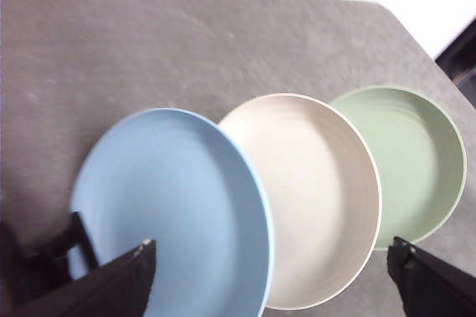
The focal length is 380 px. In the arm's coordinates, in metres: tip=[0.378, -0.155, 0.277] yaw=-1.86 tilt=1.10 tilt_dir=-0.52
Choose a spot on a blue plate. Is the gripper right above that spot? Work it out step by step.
Blue plate: pixel (164, 178)
Where the gripper would land: below the image
Gap right in the image ≈ -0.032 m
Gap up in the image ≈ 0.138 m
Image right, in the arm's axes = (cos(yaw), sin(yaw)) = (cos(-1.86), sin(-1.86)) = (-0.285, -0.958)
Image up, in the arm's axes = (-sin(yaw), cos(yaw)) = (0.958, -0.285)
Move = gap right * image right + gap up * image up = -0.032 * (-0.285, -0.958) + 0.138 * (0.958, -0.285) = (0.141, -0.009) m
Target = tip + move = (0.378, -0.155) + (0.141, -0.009) = (0.519, -0.164) m
Distance to move = sqrt(0.141^2 + (-0.009)^2) = 0.141 m
Lined up (within 0.02 m)? 0.141 >= 0.02, so no
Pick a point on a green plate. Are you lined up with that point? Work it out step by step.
Green plate: pixel (415, 142)
Where the gripper would land: below the image
Gap right in the image ≈ 0.248 m
Gap up in the image ≈ 0.266 m
Image right, in the arm's axes = (cos(yaw), sin(yaw)) = (cos(-1.86), sin(-1.86)) = (-0.285, -0.958)
Image up, in the arm's axes = (-sin(yaw), cos(yaw)) = (0.958, -0.285)
Move = gap right * image right + gap up * image up = 0.248 * (-0.285, -0.958) + 0.266 * (0.958, -0.285) = (0.184, -0.313) m
Target = tip + move = (0.378, -0.155) + (0.184, -0.313) = (0.562, -0.468) m
Distance to move = sqrt(0.184^2 + (-0.313)^2) = 0.363 m
Lined up (within 0.02 m)? 0.363 >= 0.02, so no
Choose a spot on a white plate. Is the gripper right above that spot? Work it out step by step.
White plate: pixel (313, 161)
Where the gripper would land: below the image
Gap right in the image ≈ 0.098 m
Gap up in the image ≈ 0.179 m
Image right, in the arm's axes = (cos(yaw), sin(yaw)) = (cos(-1.86), sin(-1.86)) = (-0.285, -0.958)
Image up, in the arm's axes = (-sin(yaw), cos(yaw)) = (0.958, -0.285)
Move = gap right * image right + gap up * image up = 0.098 * (-0.285, -0.958) + 0.179 * (0.958, -0.285) = (0.144, -0.145) m
Target = tip + move = (0.378, -0.155) + (0.144, -0.145) = (0.522, -0.300) m
Distance to move = sqrt(0.144^2 + (-0.145)^2) = 0.204 m
Lined up (within 0.02 m)? 0.204 >= 0.02, so no
